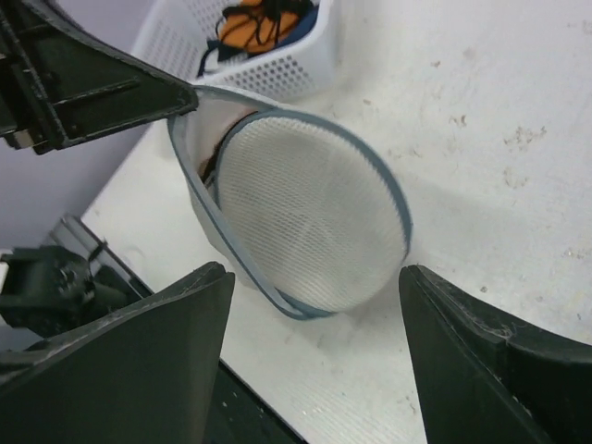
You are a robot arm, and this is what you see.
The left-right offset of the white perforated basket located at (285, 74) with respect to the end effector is 4.1 cm left.
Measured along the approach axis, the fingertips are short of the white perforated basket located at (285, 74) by 37.2 cm.
